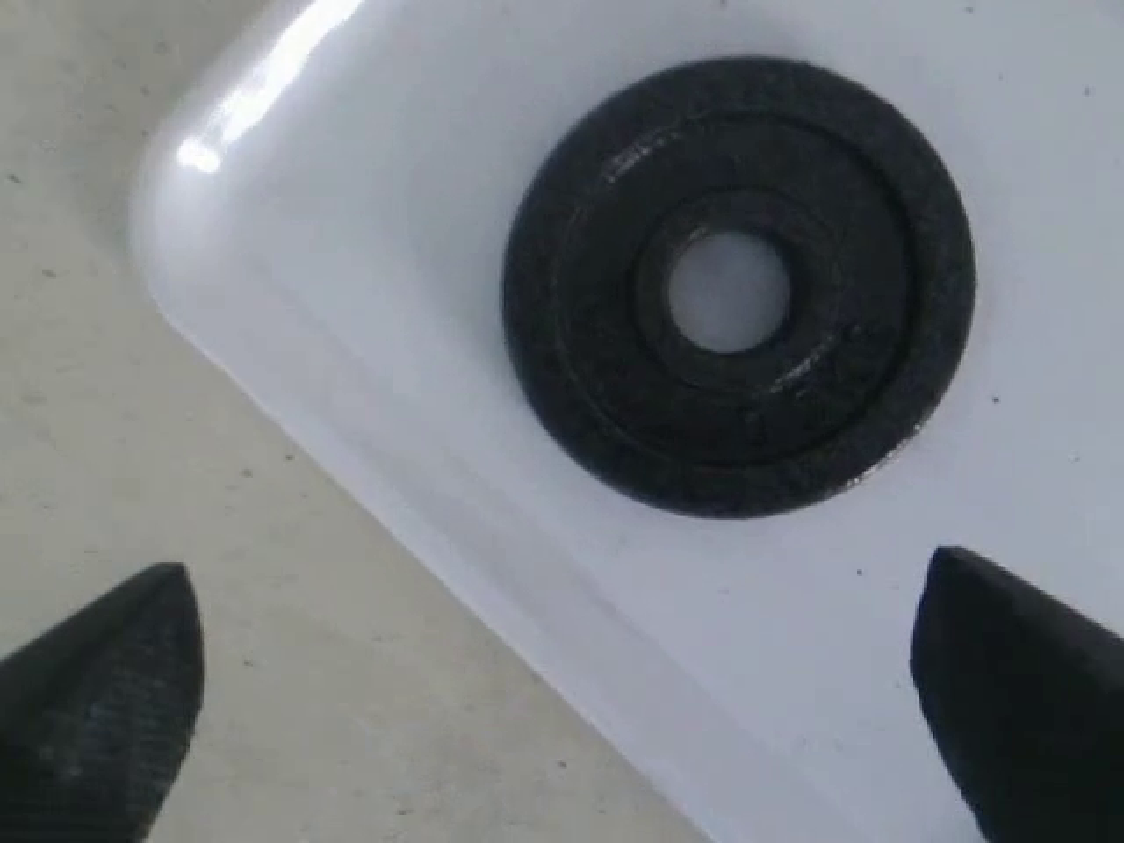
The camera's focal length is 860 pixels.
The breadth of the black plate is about 92 mm.
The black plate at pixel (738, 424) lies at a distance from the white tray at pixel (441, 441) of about 64 mm.
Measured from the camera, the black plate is 172 mm away.
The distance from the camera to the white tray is 188 mm.
